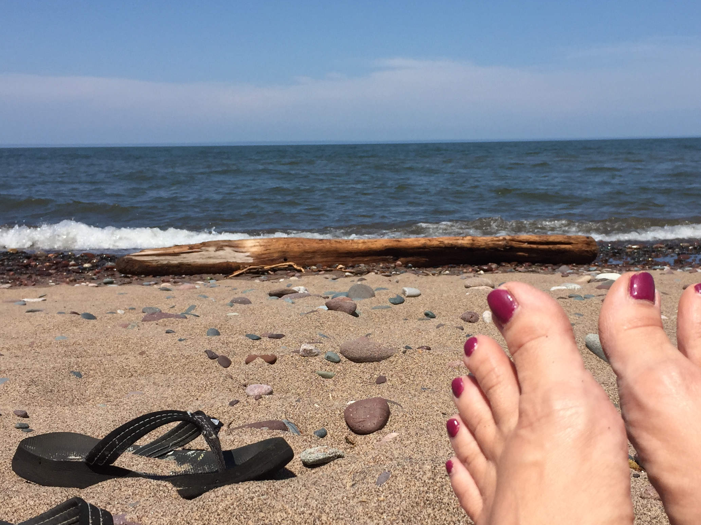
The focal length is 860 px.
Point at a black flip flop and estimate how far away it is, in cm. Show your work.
Pixel: (110, 448)
Edges: (12, 456), (292, 454)
Span in pixels = sqrt((292 - 12)^2 + (456 - 454)^2) = 280 px
Real span: about 23.2 cm
Distance = focal length * real span / span in pixels = 860 * 23.2 / 280 = 71.3 cm
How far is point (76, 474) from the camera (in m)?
0.71
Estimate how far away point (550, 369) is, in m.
0.60
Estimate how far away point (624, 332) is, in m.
0.61
